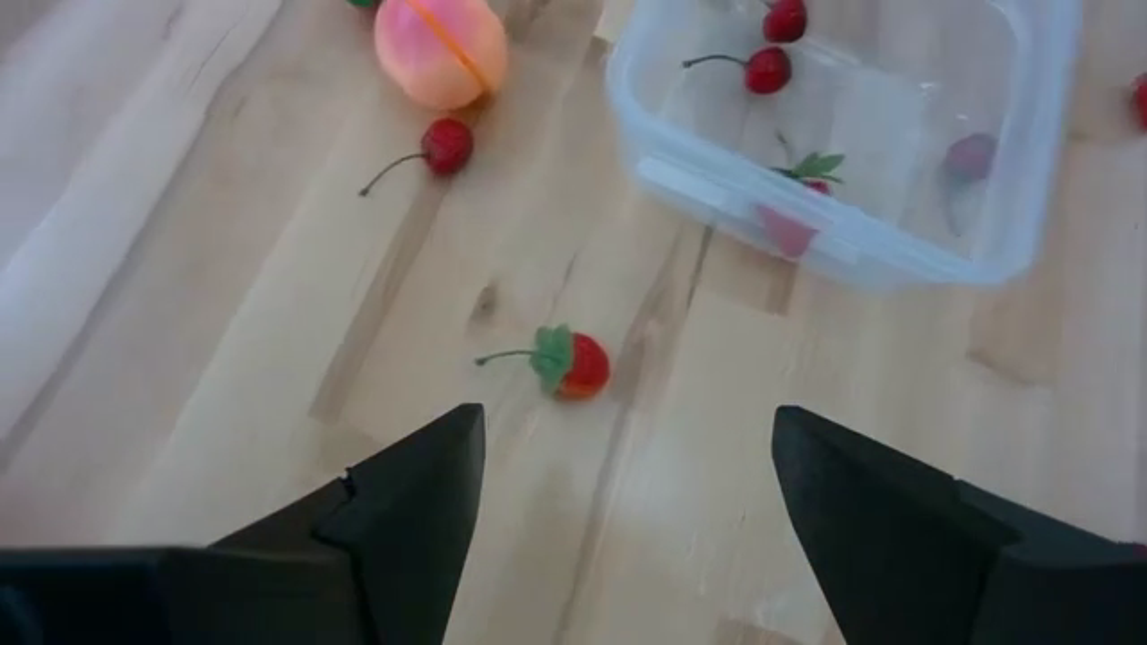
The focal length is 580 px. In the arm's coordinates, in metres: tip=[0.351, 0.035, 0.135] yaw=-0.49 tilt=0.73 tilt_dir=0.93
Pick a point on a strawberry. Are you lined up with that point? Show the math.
Strawberry: pixel (567, 355)
Spot straight below the gripper: (562, 494)
Offset right in the picture: about -0.001 m
Offset up in the picture: about 0.051 m
Picture right, in the arm's axes = (cos(yaw), sin(yaw)) = (cos(-0.49), sin(-0.49)) = (0.882, -0.471)
Picture up, in the arm's axes = (-sin(yaw), cos(yaw)) = (0.471, 0.882)
Move = offset right * picture right + offset up * picture up = -0.001 * (0.882, -0.471) + 0.051 * (0.471, 0.882) = (0.023, 0.045) m
Goal = tip + move = (0.351, 0.035) + (0.023, 0.045) = (0.374, 0.080) m
Length of the move = sqrt(0.023^2 + 0.045^2) = 0.051 m
Lined up (within 0.02 m)? 0.051 >= 0.02, so no
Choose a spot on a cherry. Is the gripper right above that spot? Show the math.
Cherry: pixel (771, 65)
Spot straight below the gripper: (562, 494)
Offset right in the picture: about 0.099 m
Offset up in the picture: about 0.205 m
Picture right, in the arm's axes = (cos(yaw), sin(yaw)) = (cos(-0.49), sin(-0.49)) = (0.882, -0.471)
Picture up, in the arm's axes = (-sin(yaw), cos(yaw)) = (0.471, 0.882)
Move = offset right * picture right + offset up * picture up = 0.099 * (0.882, -0.471) + 0.205 * (0.471, 0.882) = (0.184, 0.134) m
Goal = tip + move = (0.351, 0.035) + (0.184, 0.134) = (0.535, 0.169) m
Length of the move = sqrt(0.184^2 + 0.134^2) = 0.228 m
Lined up (within 0.02 m)? 0.228 >= 0.02, so no
